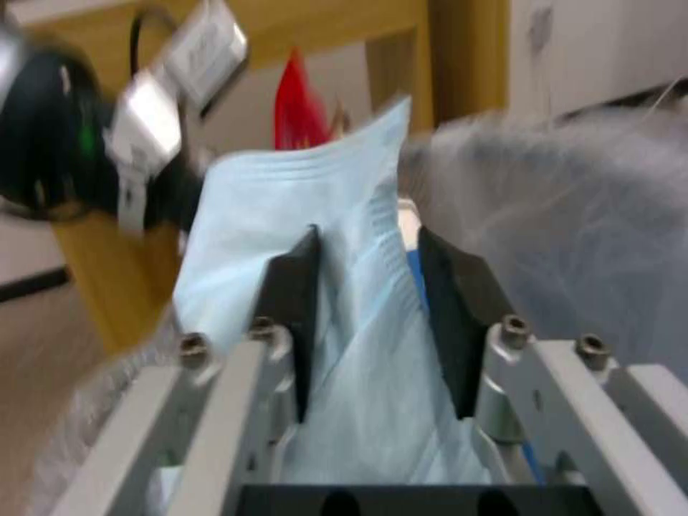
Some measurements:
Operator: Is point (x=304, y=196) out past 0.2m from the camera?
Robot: no
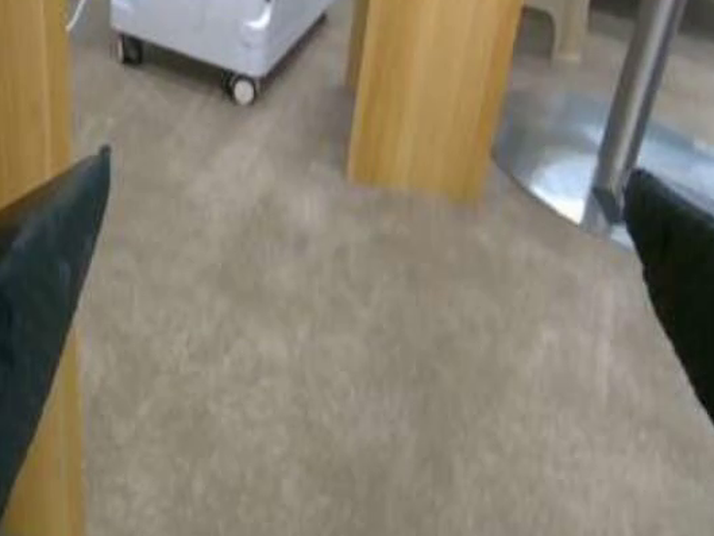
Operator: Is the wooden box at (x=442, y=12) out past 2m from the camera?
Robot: no
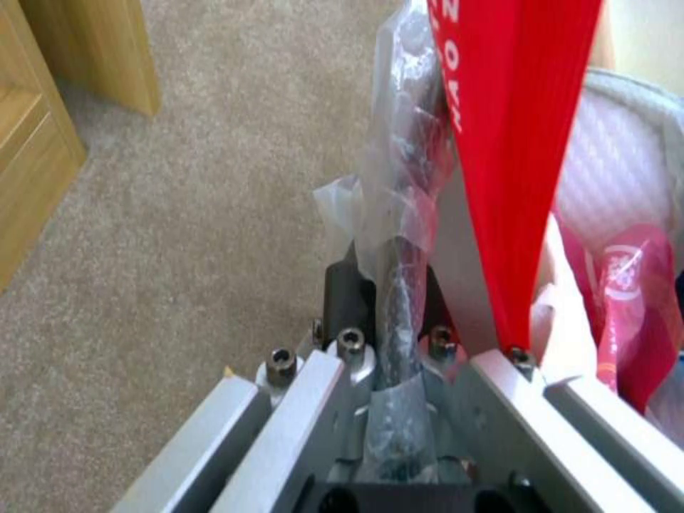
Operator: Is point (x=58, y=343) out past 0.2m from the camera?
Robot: yes
